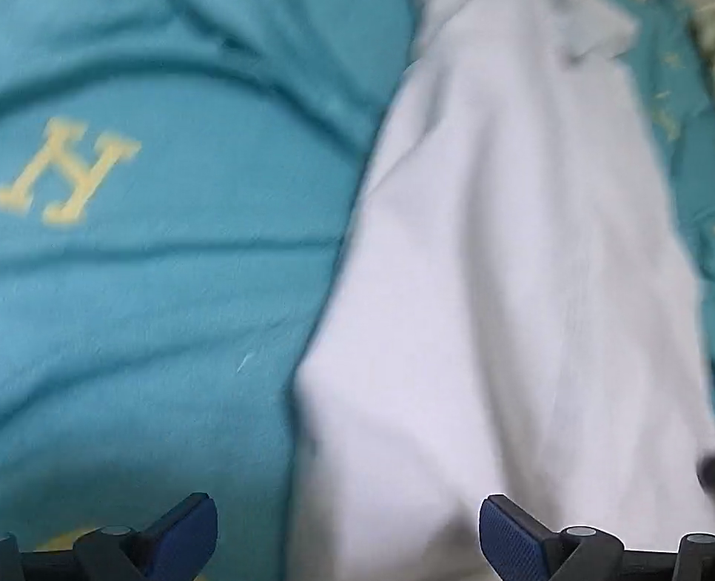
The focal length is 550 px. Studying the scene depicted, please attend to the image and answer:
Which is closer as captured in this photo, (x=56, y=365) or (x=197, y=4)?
(x=56, y=365)

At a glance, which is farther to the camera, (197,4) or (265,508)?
(197,4)

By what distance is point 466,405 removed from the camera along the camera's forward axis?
20.7cm

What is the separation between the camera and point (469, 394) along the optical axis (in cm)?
21.0

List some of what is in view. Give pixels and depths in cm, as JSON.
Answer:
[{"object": "white garment", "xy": [500, 300], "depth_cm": 24.0}, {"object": "teal bedsheet", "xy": [63, 270], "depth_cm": 17.3}]

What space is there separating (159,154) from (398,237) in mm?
103

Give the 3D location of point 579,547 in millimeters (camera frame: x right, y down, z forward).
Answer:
(42, 46, 89)

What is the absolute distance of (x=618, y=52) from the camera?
0.453 m

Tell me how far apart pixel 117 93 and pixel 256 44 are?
0.069 metres

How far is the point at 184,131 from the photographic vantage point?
0.217 m

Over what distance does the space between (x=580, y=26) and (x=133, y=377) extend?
17.51 inches

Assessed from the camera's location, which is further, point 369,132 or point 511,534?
point 369,132

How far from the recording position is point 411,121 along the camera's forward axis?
0.262 metres

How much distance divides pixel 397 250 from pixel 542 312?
0.078m

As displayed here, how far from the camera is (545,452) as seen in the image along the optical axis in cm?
21.1

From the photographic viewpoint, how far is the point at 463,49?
31.3cm

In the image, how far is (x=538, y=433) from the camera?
21.5cm

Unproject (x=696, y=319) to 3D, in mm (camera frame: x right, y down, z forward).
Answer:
(206, 10, 292)
